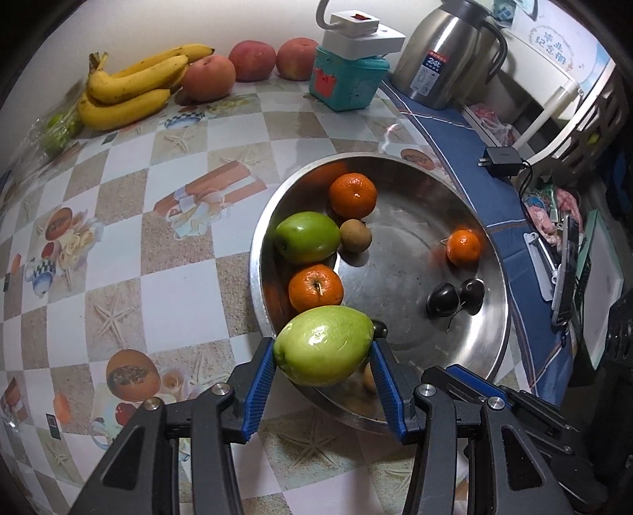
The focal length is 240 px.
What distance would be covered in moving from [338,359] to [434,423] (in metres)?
0.051

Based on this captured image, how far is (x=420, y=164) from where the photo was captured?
0.269m

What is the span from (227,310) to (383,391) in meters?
0.123

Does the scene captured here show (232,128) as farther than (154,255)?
Yes

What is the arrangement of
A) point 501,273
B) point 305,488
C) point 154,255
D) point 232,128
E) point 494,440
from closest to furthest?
1. point 494,440
2. point 305,488
3. point 154,255
4. point 501,273
5. point 232,128

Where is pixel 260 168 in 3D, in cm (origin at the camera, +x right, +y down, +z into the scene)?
(-5.8, -10.6, 21.2)

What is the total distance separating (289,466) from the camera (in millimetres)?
137

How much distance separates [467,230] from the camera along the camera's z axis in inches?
8.71

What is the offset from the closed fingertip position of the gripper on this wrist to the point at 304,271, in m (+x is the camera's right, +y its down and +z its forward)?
(-0.011, -0.040, 0.032)

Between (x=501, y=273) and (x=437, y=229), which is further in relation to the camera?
(x=437, y=229)

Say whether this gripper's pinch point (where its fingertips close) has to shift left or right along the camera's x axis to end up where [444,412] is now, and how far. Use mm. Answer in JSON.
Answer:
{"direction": "right", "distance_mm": 42}

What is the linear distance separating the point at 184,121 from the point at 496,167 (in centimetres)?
47.0

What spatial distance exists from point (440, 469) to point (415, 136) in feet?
1.217

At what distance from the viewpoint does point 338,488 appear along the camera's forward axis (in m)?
0.135

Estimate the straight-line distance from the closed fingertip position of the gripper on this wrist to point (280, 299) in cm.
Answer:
4.6

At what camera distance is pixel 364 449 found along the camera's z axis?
0.151 m

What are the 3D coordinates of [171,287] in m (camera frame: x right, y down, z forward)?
(-0.115, 0.007, 0.162)

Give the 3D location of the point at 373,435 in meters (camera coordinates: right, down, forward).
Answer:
(0.041, 0.121, 0.157)

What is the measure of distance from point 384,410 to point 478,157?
17.60 inches

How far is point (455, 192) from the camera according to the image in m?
0.215

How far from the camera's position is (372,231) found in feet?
0.709

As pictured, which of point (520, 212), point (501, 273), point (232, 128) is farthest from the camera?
point (520, 212)

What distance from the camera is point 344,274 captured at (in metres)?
0.196

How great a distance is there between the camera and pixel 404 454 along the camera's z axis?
0.505 ft

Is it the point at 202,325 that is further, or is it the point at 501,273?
the point at 501,273

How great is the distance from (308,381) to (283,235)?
0.303 ft

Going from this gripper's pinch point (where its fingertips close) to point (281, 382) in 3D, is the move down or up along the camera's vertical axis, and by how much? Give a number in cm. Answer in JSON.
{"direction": "down", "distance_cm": 3.8}
